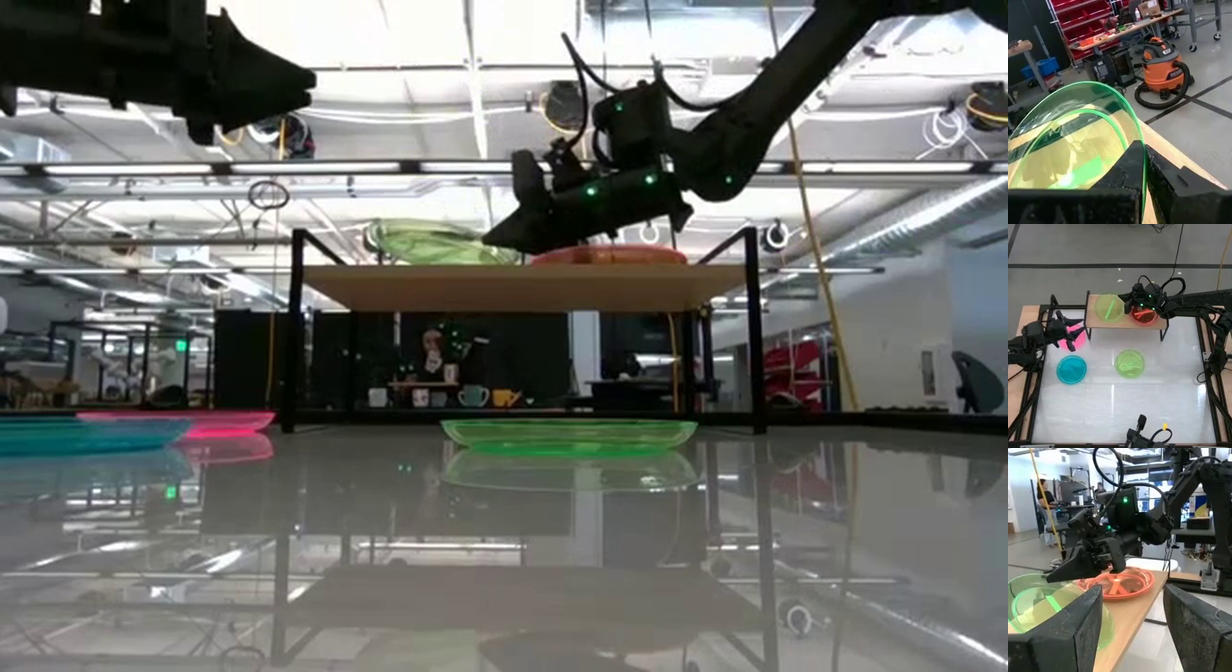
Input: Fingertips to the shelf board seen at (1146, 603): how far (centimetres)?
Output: 26.2 cm
